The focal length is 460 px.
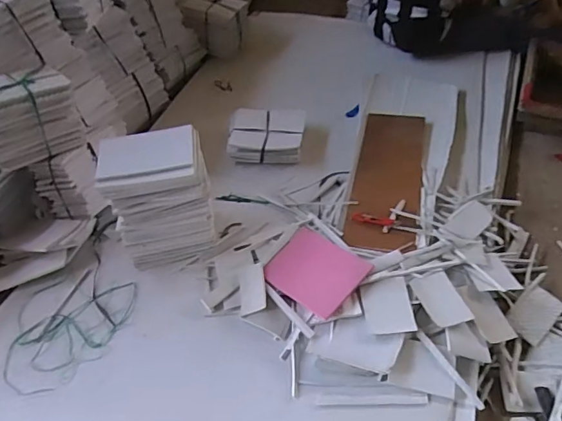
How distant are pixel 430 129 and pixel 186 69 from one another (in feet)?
3.80

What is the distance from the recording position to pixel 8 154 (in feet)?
4.64

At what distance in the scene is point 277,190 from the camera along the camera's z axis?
1.67 meters

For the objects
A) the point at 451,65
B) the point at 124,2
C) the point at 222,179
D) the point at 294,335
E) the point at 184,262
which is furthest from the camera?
the point at 451,65

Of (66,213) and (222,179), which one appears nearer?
(66,213)

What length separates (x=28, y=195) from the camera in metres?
1.55

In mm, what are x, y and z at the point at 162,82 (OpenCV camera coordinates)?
(-536, -576, 2095)

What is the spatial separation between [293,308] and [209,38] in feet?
5.02

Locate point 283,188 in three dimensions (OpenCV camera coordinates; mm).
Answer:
(8, -80, 1673)

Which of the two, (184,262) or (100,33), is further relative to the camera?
(100,33)

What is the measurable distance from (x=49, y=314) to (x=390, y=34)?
1.86m

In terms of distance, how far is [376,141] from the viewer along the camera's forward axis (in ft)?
5.63

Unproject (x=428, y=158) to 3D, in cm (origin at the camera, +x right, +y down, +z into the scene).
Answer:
(52.9, -18.6, 166.4)

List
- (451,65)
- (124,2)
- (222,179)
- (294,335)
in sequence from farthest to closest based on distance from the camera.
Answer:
(451,65) → (124,2) → (222,179) → (294,335)

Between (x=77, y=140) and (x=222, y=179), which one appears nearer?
(x=77, y=140)

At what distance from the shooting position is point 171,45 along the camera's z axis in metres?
2.11

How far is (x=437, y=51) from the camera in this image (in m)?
2.17

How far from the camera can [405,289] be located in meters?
1.28

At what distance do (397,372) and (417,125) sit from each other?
3.219ft

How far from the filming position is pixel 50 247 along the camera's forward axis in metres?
1.41

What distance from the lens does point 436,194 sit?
154.3 centimetres

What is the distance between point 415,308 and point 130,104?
4.623 ft

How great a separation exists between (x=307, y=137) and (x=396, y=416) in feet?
3.36
